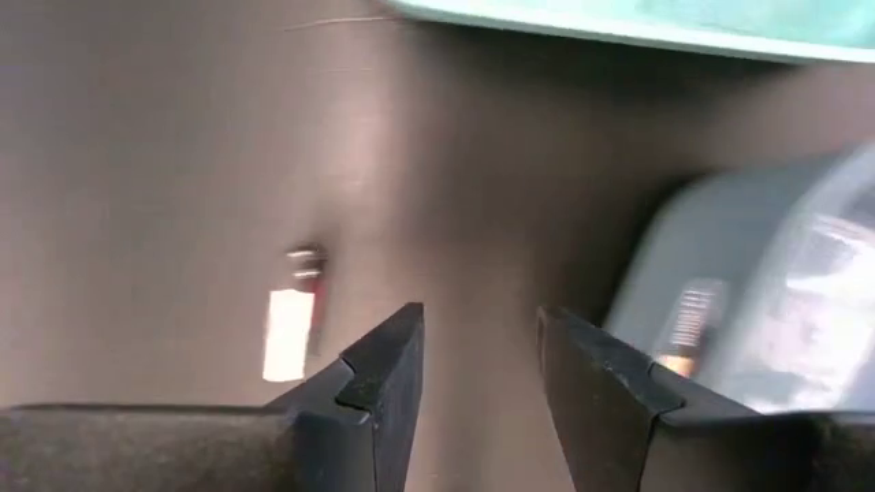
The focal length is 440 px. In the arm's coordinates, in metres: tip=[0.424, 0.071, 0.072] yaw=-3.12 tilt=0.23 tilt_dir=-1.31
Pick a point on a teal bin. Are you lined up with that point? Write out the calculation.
Teal bin: pixel (770, 29)
Where the gripper would land: (477, 277)
Offset right in the image ≈ 0.099 m
Offset up in the image ≈ 0.089 m
Image right, in the arm's axes = (cos(yaw), sin(yaw)) = (cos(-3.12), sin(-3.12)) = (-1.000, -0.022)
Image up, in the arm's axes = (-sin(yaw), cos(yaw)) = (0.022, -1.000)
Move = offset right * image right + offset up * image up = 0.099 * (-1.000, -0.022) + 0.089 * (0.022, -1.000) = (-0.097, -0.091) m
Target = tip + move = (0.424, 0.071) + (-0.097, -0.091) = (0.327, -0.020) m
Distance to move = sqrt((-0.097)^2 + (-0.091)^2) = 0.133 m
Lined up (within 0.02 m)? 0.133 >= 0.02, so no
